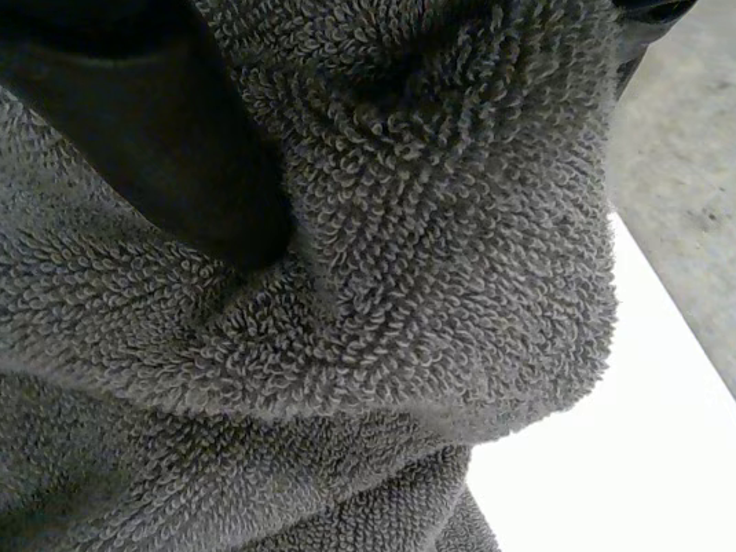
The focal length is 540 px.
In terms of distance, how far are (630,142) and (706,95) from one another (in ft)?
0.275

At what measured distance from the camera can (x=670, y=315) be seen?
23.43 inches

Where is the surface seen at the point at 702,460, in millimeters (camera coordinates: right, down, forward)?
(300, 166, 490)

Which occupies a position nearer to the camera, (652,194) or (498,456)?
(498,456)

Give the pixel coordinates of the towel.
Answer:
(464, 241)

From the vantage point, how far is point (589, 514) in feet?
1.284

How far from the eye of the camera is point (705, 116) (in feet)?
1.941

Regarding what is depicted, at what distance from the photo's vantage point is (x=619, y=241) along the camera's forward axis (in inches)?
24.37

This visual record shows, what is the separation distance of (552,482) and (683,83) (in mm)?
468

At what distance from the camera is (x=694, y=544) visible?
432 mm

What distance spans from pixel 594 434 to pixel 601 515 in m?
0.061

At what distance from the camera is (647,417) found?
0.476 m

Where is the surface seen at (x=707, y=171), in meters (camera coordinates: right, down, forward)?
(0.364, -0.112, 0.594)

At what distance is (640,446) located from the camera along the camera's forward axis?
0.452m

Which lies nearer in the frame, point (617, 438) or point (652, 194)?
point (617, 438)

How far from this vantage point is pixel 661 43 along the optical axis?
0.614 m

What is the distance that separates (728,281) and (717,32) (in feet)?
0.854
